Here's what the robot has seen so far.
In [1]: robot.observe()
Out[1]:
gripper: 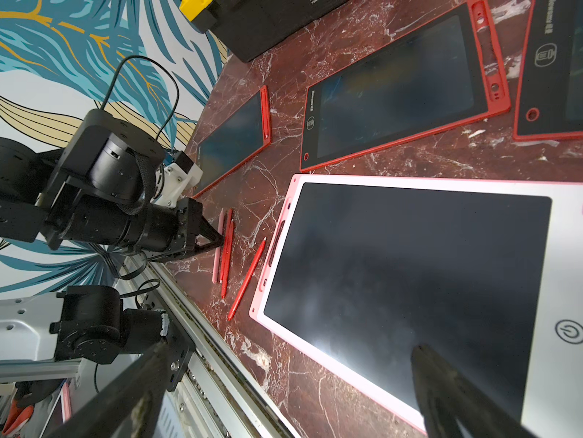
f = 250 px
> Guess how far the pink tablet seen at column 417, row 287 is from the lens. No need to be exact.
roughly 21 cm
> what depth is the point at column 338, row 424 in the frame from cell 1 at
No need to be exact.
roughly 22 cm
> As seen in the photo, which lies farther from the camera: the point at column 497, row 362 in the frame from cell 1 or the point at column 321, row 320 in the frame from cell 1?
the point at column 321, row 320 in the frame from cell 1
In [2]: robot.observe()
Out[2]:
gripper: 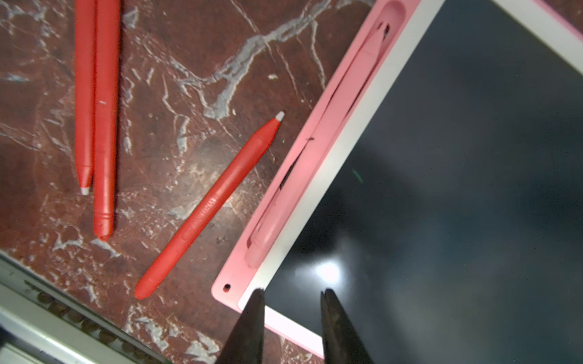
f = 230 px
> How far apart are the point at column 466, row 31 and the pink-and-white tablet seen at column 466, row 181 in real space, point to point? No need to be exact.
roughly 6 cm
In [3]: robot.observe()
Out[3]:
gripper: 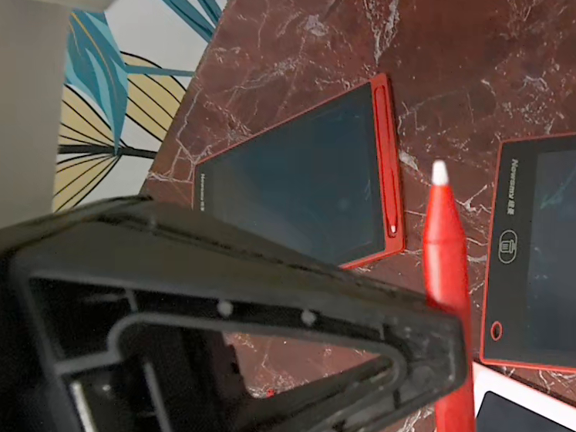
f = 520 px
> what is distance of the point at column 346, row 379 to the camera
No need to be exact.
roughly 12 cm
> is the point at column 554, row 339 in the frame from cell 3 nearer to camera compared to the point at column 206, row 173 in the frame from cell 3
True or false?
true
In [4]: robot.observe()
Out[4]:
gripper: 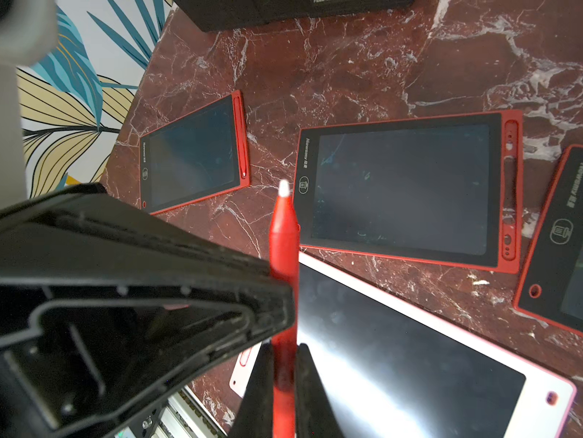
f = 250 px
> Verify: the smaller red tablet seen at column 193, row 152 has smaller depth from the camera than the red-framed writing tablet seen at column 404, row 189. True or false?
false
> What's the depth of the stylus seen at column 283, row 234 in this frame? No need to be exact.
roughly 7 cm
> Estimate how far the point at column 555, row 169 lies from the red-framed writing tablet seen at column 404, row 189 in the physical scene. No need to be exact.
roughly 12 cm
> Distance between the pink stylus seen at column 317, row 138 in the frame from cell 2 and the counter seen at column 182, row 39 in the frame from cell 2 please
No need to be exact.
roughly 7 cm
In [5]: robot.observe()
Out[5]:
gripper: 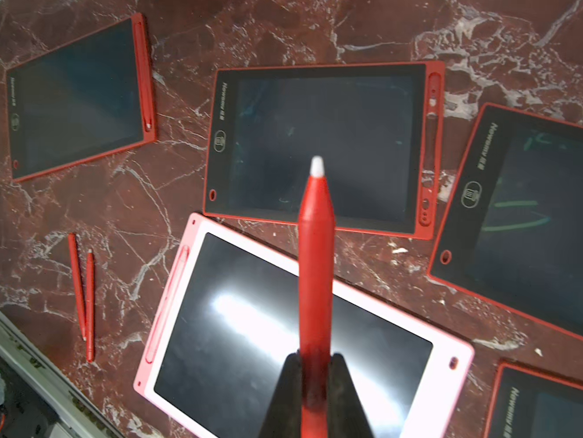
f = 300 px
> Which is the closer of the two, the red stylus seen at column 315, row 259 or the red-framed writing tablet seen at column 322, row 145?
the red stylus
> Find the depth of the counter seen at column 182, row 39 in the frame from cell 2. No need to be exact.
roughly 10 cm
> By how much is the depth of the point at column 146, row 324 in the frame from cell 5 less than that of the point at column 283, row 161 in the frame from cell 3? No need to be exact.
15 cm
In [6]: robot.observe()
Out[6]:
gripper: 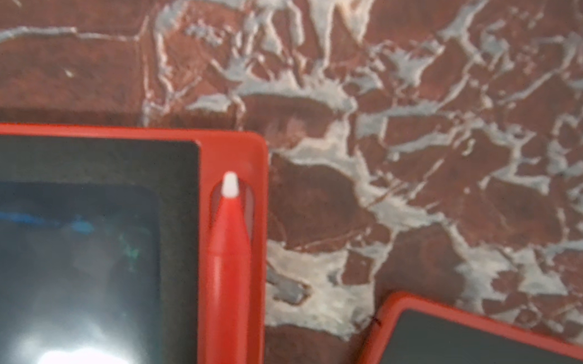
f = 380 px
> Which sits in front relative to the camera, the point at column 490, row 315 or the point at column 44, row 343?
the point at column 44, row 343
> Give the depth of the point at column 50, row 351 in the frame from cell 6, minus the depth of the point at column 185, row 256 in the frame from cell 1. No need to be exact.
-25 cm
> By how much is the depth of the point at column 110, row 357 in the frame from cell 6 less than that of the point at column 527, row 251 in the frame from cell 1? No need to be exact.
9 cm
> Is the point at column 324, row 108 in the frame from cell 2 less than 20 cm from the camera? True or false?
true
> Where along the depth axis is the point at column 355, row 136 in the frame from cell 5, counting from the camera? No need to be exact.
roughly 26 cm
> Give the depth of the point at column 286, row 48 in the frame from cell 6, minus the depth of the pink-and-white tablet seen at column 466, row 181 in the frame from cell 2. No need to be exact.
-2 cm
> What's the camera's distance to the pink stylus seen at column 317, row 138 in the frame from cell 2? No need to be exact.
roughly 10 cm
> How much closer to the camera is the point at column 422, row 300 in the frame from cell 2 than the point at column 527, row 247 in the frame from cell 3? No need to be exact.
18 cm
